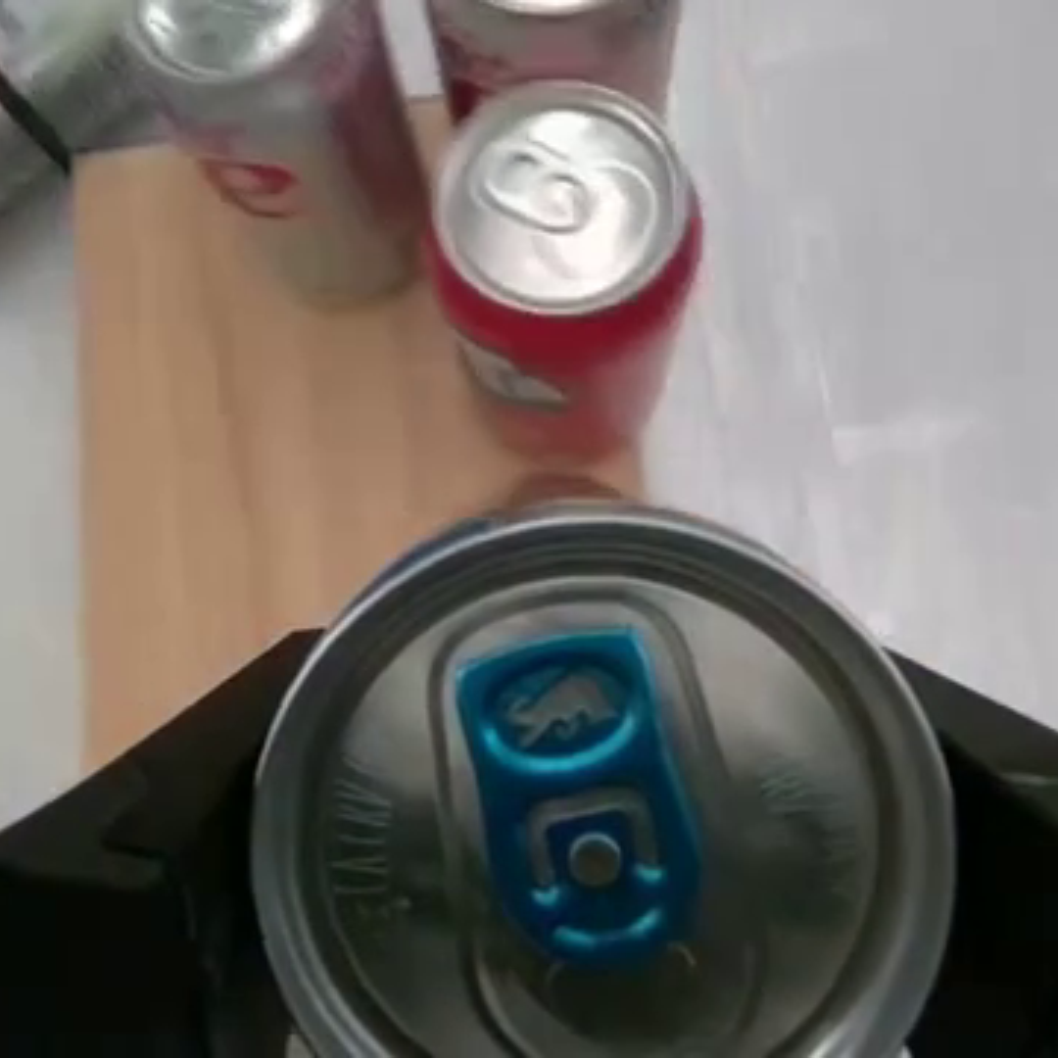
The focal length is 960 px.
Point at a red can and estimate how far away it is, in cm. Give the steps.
Location: (568, 207)
Edges: (433, 271), (695, 271)
Span in the image = 695 - 433 = 262 px
Physical span ≈ 5.6 cm
Depth = focal length · physical span / span in the image = 960 · 5.6 / 262 = 20.5 cm
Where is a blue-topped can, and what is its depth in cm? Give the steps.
Location: (601, 833)
Edges: (260, 780), (944, 780)
Span in the image = 944 - 260 = 684 px
Physical span ≈ 5.1 cm
Depth = focal length · physical span / span in the image = 960 · 5.1 / 684 = 7.2 cm
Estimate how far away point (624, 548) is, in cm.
7.2
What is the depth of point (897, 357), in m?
0.356
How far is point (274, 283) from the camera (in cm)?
33.5
